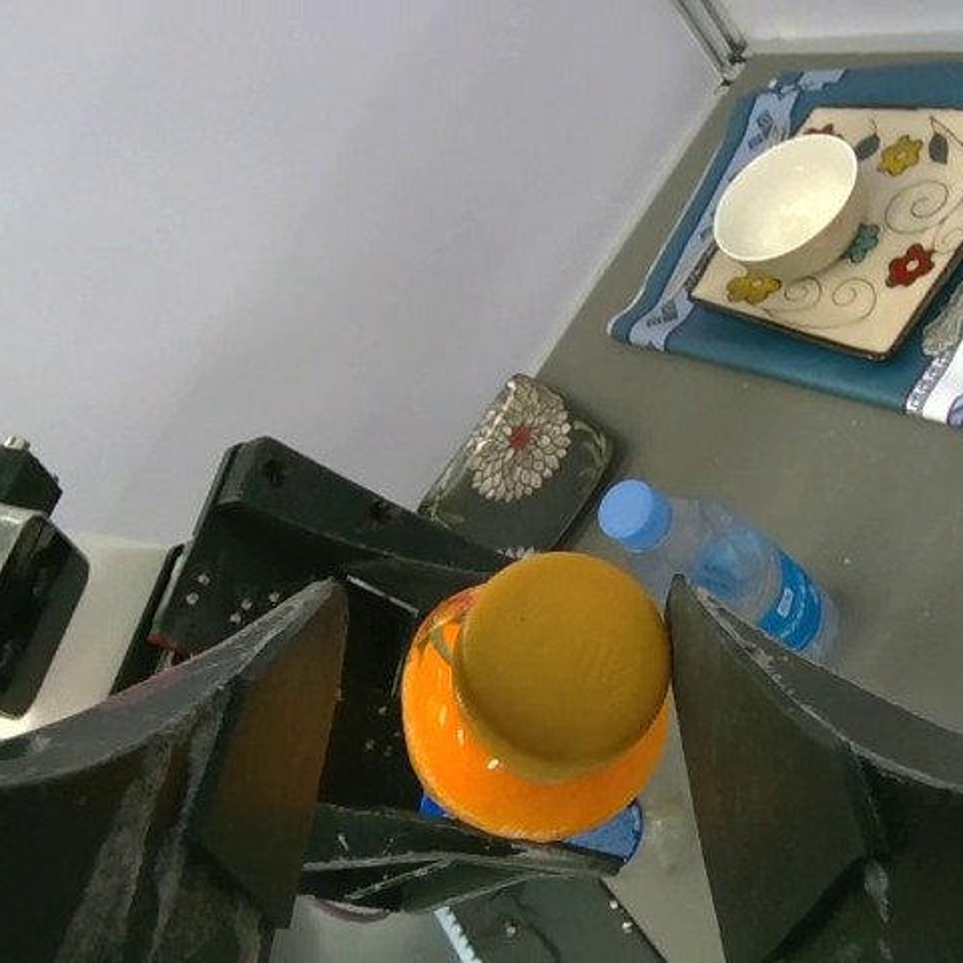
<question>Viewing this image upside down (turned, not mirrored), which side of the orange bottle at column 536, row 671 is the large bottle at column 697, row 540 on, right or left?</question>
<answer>left</answer>
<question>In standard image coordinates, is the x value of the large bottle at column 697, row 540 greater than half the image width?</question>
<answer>yes</answer>
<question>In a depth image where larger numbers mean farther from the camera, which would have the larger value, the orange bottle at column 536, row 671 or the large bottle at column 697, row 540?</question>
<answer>the large bottle</answer>
